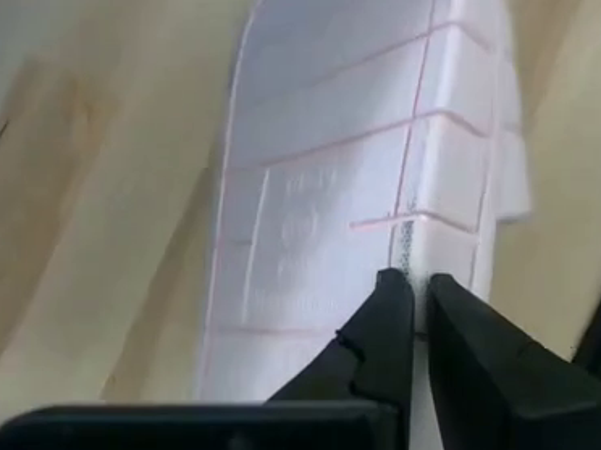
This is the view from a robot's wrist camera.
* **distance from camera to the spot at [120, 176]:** 23.3 cm
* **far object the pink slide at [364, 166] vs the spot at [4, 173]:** the spot at [4, 173]
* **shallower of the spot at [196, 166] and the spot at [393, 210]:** the spot at [393, 210]
